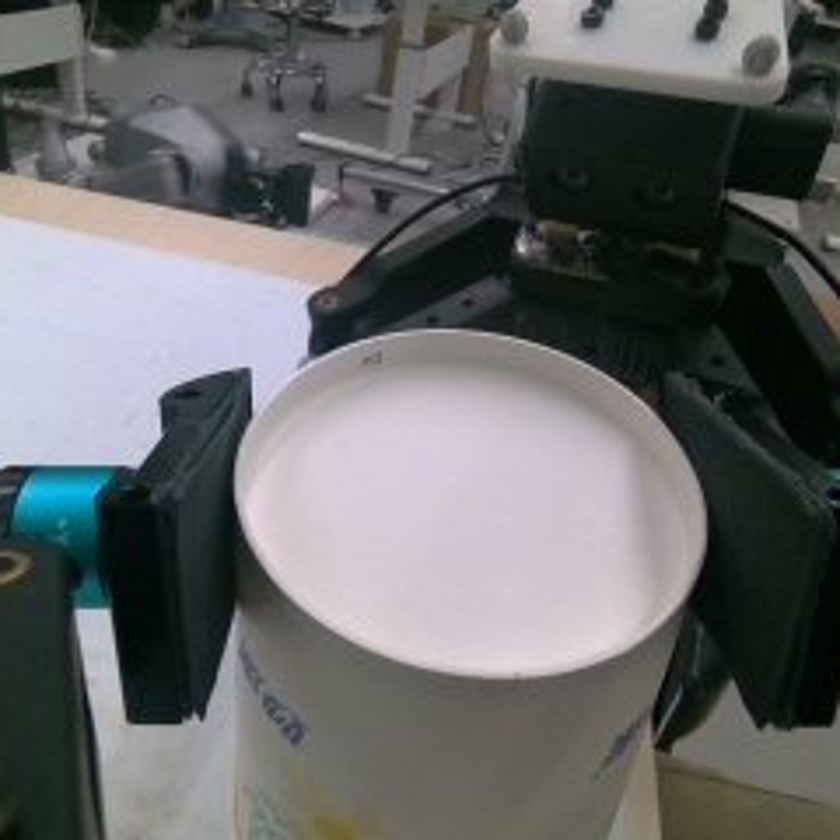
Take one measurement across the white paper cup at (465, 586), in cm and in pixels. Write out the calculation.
Actual size ~ 4.7 cm
Opposite edges: (243, 586), (691, 586)
Size in pixels = 691 - 243 = 448 px
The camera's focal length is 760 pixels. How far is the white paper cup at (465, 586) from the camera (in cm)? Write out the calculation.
Depth = focal length * actual size / size in pixels = 760 * 4.7 / 448 = 8.0 cm
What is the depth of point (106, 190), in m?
1.827
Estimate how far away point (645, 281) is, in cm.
16.6
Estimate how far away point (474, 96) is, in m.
3.172
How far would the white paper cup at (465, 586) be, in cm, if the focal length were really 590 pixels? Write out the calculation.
Depth = focal length * actual size / size in pixels = 590 * 4.7 / 448 = 6.2 cm
